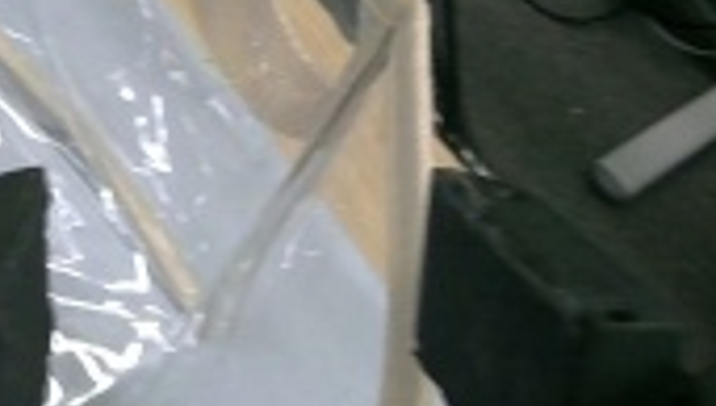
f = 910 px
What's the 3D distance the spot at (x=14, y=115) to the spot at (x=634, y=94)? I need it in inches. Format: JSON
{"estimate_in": 53.1}

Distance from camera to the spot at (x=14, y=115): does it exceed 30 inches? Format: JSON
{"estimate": false}

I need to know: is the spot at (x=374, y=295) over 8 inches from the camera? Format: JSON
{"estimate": true}

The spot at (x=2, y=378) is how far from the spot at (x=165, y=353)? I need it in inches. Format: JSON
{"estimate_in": 10.4}

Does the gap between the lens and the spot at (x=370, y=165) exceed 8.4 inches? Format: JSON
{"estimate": true}

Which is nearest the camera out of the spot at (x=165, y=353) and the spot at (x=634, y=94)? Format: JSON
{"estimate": "spot at (x=165, y=353)"}

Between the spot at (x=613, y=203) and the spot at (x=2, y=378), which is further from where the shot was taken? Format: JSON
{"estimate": "spot at (x=613, y=203)"}

